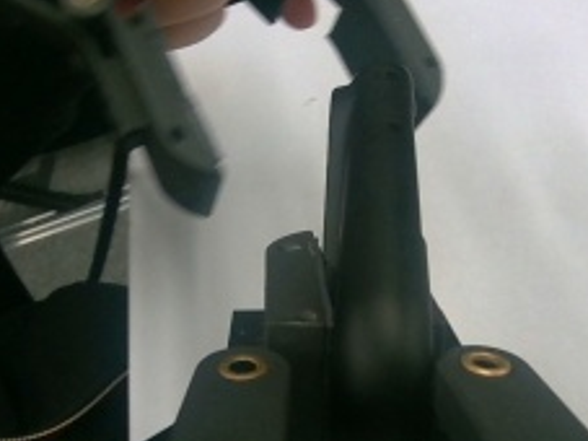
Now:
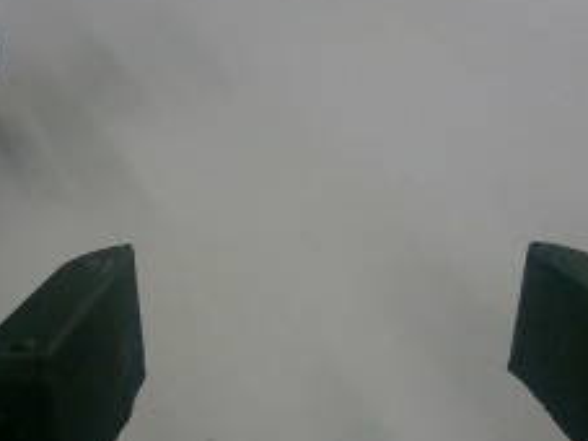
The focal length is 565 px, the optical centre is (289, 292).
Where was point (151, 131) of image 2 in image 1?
[436, 215]
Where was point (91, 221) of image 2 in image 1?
hidden
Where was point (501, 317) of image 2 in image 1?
out of view
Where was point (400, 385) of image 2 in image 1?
out of view
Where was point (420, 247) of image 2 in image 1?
out of view
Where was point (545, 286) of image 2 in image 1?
on the gripper
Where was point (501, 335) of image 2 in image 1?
out of view
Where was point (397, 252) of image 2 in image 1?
out of view
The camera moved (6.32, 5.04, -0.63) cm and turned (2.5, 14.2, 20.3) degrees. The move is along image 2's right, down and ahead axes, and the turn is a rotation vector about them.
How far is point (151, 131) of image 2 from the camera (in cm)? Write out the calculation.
Same point in image 1: (436, 215)
Lens distortion: small
Without the rotation = (436, 215) rotated by (-2.5, -14.2, -20.3) degrees = (265, 221)
Shift in x = 265 - 151 = 114 px
Pixels from centre = 265 - 289 = -24 px
Depth = (focal length * move right - pixels from centre * move ahead) / shift = (565 * 6.32 - (-24) * (-0.63)) / 114 = (3570.8 - 15.12) / 114 = 3555.68 / 114 = 31.2 cm
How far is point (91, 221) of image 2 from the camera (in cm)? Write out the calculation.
Same point in image 1: hidden, so can't triangulate
Depth by eye ≈ 28.7 cm
